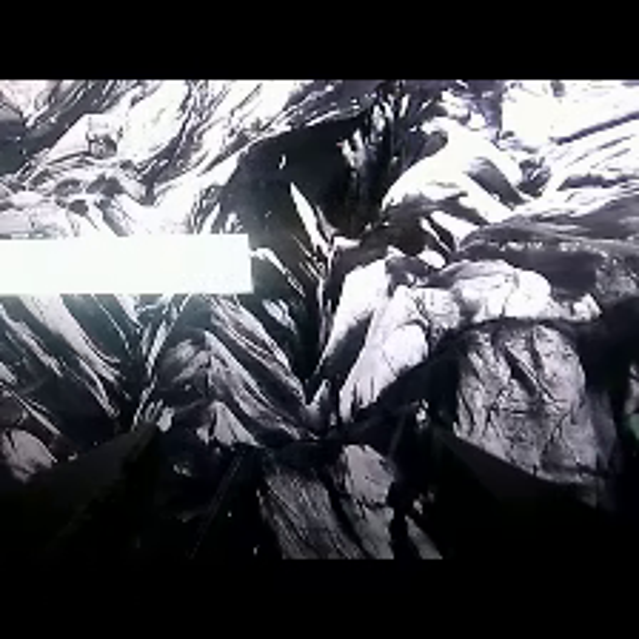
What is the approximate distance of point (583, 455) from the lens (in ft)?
0.984

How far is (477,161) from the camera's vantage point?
26.7 centimetres

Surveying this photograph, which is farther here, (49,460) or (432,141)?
(49,460)

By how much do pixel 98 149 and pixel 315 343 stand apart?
0.131m

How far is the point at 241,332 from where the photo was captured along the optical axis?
0.310 m

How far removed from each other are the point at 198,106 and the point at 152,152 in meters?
0.029

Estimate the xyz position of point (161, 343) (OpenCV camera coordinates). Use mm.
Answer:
(-57, -6, 319)

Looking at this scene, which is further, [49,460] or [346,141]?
[49,460]

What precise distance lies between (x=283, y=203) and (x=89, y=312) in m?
0.110

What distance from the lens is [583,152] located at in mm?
259

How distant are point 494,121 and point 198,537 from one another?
24.8 cm

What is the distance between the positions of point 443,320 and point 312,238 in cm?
6.9

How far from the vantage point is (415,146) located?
269 mm

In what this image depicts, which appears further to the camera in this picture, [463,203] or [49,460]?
[49,460]

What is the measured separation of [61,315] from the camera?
32.3 centimetres

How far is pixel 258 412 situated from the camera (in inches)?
12.70

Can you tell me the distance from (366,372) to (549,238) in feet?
0.318

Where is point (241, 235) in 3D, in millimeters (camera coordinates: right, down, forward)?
(-17, -54, 294)

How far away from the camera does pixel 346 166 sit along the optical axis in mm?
276

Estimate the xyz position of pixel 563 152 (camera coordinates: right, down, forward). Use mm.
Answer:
(113, -80, 260)

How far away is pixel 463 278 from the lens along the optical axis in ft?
0.928
